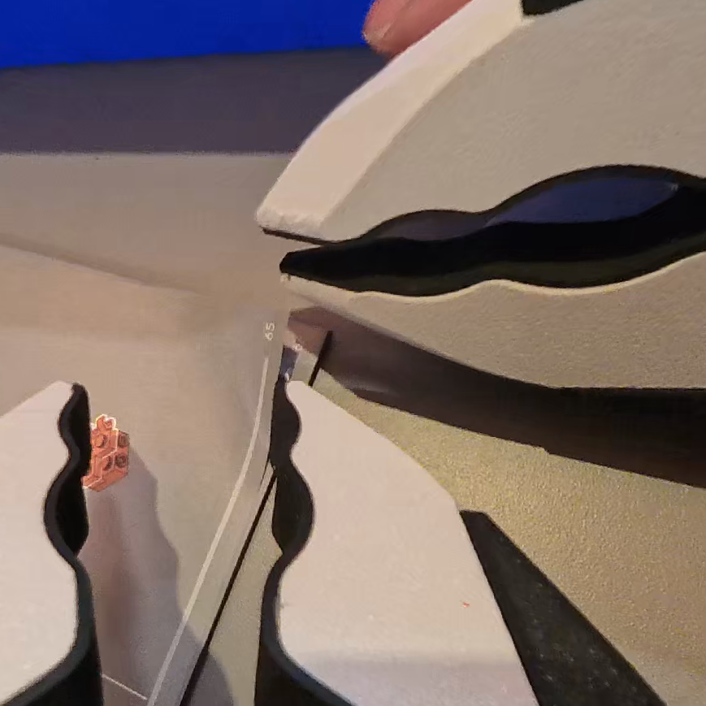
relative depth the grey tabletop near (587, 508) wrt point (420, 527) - 5.2 centimetres
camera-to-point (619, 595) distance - 13.8 centimetres
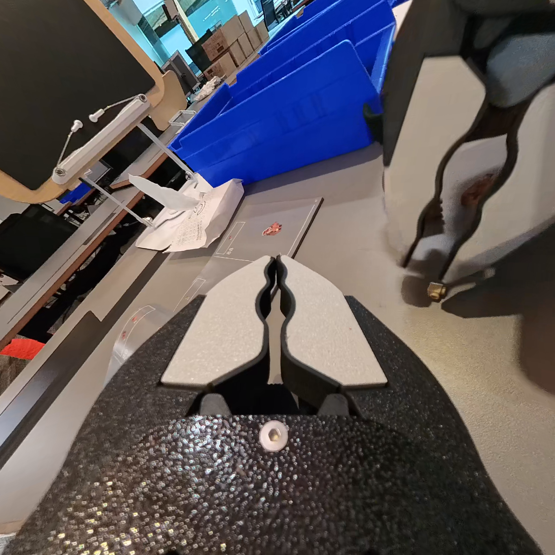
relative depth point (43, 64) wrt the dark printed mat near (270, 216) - 6.4 centimetres
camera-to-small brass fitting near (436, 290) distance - 14.1 centimetres
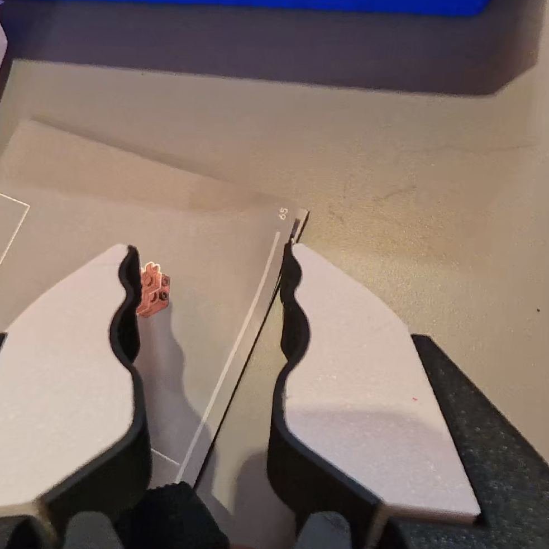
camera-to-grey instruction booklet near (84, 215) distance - 16.5 centimetres
